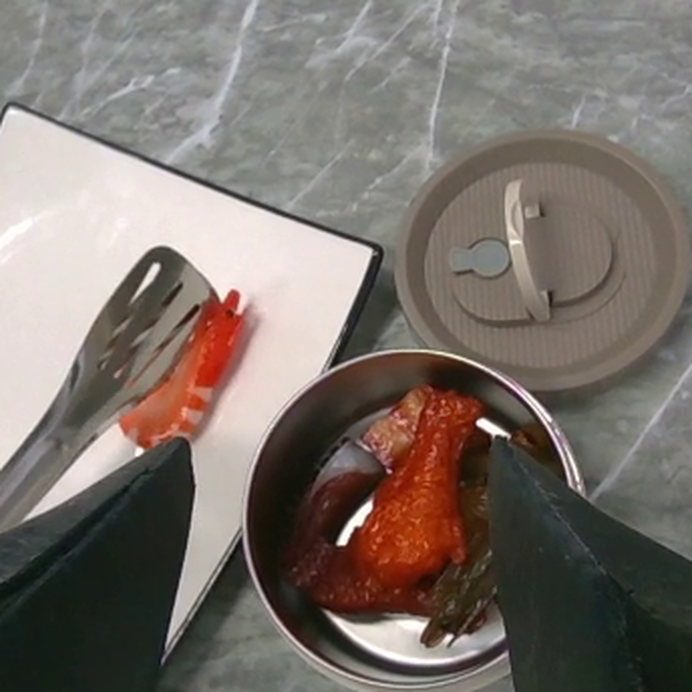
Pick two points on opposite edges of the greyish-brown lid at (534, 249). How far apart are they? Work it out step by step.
Physical size ≈ 11.3 cm
Opposite edges: (414, 197), (676, 311)
Size in the image = √((676 - 414)² + (311 - 197)²) = 286 px
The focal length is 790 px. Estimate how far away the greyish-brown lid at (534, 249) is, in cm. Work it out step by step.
Depth = focal length × physical size / size in the image = 790 × 11.3 / 286 = 31.2 cm
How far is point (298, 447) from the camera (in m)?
0.29
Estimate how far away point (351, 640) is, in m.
0.28
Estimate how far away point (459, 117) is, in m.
0.36
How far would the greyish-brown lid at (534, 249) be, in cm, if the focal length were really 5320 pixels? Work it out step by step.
Depth = focal length × physical size / size in the image = 5320 × 11.3 / 286 = 210.2 cm
